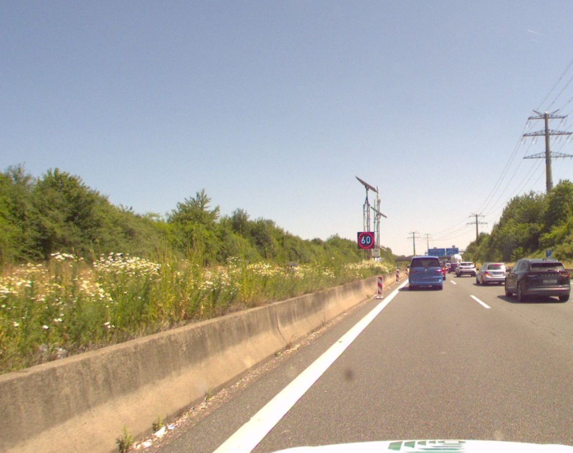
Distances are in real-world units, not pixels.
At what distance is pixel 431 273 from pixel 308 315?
15.2 m

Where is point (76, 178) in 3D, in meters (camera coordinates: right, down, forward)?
(-16.15, -3.76, 46.45)

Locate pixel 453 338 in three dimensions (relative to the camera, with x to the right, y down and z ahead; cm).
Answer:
(326, 215, 875)

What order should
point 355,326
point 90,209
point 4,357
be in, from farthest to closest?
point 90,209, point 355,326, point 4,357

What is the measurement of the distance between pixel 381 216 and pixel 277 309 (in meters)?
29.6

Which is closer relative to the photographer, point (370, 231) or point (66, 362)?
point (66, 362)

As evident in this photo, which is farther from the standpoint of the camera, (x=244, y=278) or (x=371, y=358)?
(x=244, y=278)

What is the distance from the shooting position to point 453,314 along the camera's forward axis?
12925 millimetres

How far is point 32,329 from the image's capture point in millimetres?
4811

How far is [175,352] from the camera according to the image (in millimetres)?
5603

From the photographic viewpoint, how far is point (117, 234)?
50.0m

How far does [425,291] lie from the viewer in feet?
80.5

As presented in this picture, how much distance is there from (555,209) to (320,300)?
7125 centimetres

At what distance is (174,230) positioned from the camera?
5929cm

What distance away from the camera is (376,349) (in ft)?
27.0

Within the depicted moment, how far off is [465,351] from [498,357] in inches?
29.7

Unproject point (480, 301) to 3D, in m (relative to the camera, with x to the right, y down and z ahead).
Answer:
(7.44, 2.79, 17.02)

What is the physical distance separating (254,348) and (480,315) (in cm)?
755

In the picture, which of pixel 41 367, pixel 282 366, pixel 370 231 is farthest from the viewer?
pixel 370 231

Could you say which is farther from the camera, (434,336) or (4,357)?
(434,336)

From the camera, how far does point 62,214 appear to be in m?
44.2

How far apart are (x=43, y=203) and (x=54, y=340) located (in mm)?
39703

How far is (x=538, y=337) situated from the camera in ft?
27.3
